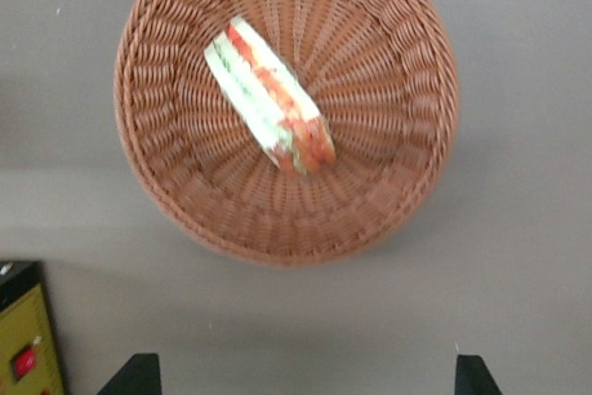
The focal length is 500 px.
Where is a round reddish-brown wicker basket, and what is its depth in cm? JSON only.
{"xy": [370, 194], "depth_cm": 48.4}
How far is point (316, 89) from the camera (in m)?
0.463
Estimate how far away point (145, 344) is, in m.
0.560
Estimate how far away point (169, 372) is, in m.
0.571
